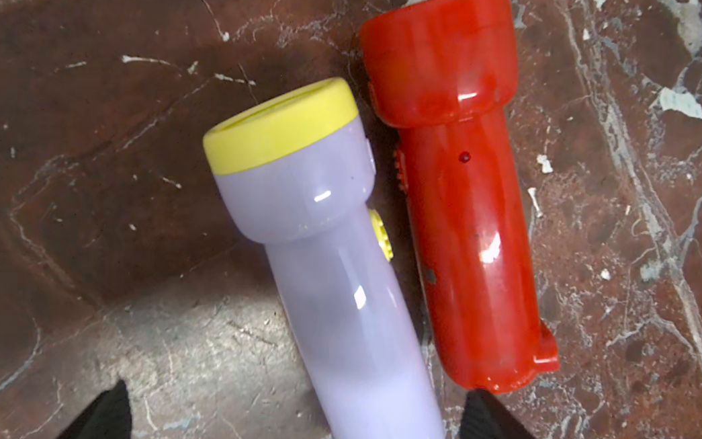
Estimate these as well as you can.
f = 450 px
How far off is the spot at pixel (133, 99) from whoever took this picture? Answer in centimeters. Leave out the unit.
13.4
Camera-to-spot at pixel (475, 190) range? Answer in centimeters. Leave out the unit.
14.3
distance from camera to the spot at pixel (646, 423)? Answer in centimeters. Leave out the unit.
23.6
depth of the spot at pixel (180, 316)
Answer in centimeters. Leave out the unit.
15.2
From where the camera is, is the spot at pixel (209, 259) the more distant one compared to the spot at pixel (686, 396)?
no
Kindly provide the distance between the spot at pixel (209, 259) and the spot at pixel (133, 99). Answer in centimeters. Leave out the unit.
5.6
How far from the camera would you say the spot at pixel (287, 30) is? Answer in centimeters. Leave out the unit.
14.8
